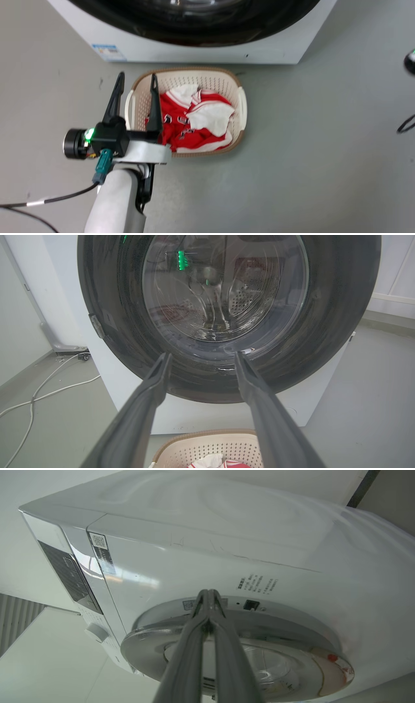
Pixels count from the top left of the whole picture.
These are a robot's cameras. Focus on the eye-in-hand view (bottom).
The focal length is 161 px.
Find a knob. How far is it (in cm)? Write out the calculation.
Position in the image: (95, 631)
Edges: (88, 626), (104, 639)
Apparent size = √((104 − 88)² + (639 − 626)²) = 21 px
Actual size ≈ 5.1 cm
Depth = focal length × actual size ÷ apparent size = 161 × 5.1 ÷ 21 = 39.1 cm
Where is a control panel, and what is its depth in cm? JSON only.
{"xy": [69, 573], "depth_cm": 26.1}
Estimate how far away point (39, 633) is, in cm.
147.9
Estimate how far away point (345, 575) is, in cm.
19.9
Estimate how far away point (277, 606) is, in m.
0.24
